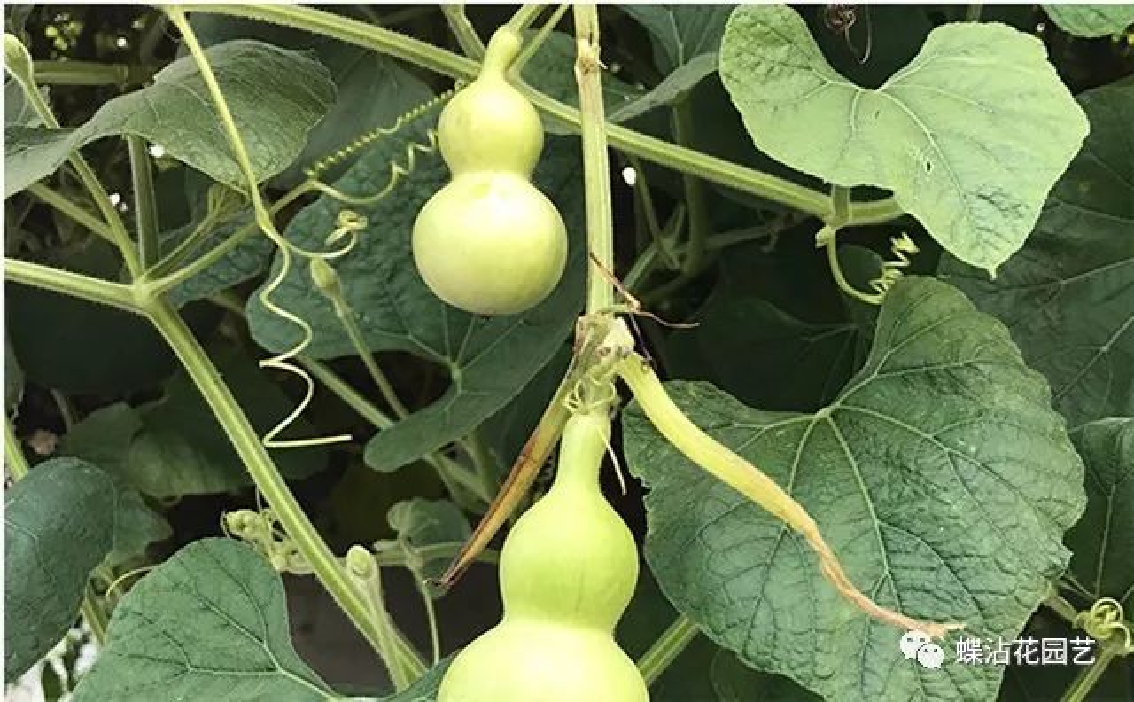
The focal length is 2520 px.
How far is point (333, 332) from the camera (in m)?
1.246
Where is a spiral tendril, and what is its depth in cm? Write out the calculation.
Location: (890, 266)
Endpoints: (815, 245), (904, 270)
Apparent size = √((904 - 815)² + (270 - 245)²) = 92 px
Actual size ≈ 3.9 cm
Depth = focal length × actual size / apparent size = 2520 × 3.9 / 92 = 106.8 cm
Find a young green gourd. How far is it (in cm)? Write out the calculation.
Location: (491, 199)
Endpoints: (488, 312), (502, 29)
Apparent size = √((502 - 488)² + (312 - 29)²) = 283 px
Actual size ≈ 10.7 cm
Depth = focal length × actual size / apparent size = 2520 × 10.7 / 283 = 95.3 cm
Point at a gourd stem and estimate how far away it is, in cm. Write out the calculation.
Location: (753, 488)
Endpoints: (619, 367), (941, 637)
Apparent size = √((941 - 619)² + (637 - 367)²) = 420 px
Actual size ≈ 14.6 cm
Depth = focal length × actual size / apparent size = 2520 × 14.6 / 420 = 87.6 cm
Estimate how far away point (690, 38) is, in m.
1.222
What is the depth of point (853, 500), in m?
0.957
